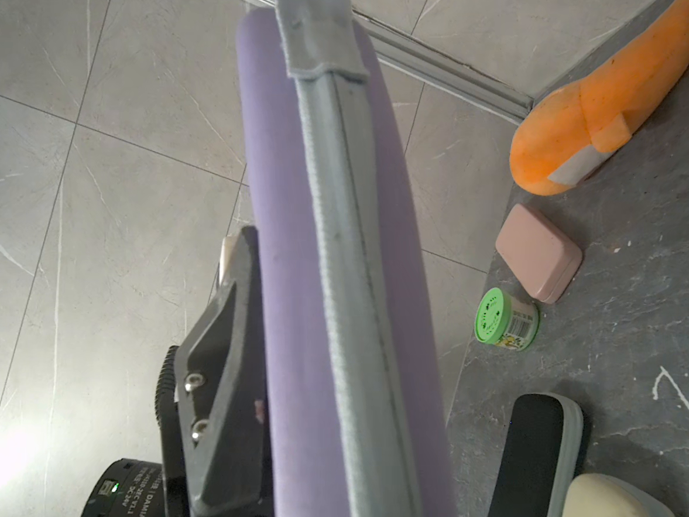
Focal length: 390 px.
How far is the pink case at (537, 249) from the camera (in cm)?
45.3
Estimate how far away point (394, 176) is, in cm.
7.7
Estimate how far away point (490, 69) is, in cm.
66.2
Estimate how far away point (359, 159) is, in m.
0.074
